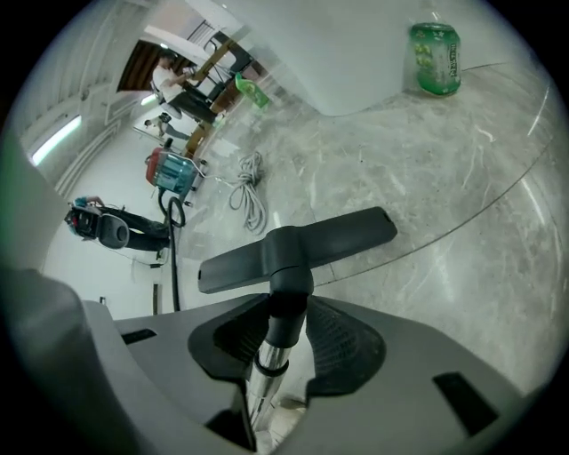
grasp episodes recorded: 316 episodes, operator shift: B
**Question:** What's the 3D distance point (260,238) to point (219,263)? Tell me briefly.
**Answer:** Roughly 15.7 cm.

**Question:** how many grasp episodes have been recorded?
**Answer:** 316 episodes have been recorded.

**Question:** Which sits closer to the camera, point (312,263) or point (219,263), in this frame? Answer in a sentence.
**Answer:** Point (312,263) sits closer.

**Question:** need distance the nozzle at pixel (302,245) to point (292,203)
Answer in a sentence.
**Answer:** I get 16.7 cm.

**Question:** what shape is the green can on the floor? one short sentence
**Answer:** It's a cylinder.

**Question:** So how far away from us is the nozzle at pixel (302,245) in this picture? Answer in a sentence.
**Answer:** It's roughly 12.4 cm from the lens.

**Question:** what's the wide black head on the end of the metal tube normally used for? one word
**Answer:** Cleaning

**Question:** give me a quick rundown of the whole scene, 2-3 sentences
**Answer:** A gripper with dark fingers is holding a metal tube with a wide black floor head over a shiny grey marbled floor. A green can, a green bottle and a coil of pale cord lie on the floor, with a red and teal machine further back. People and some furniture are visible in the background of the bright indoor space.

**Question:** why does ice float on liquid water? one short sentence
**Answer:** Ice is less dense than liquid water.

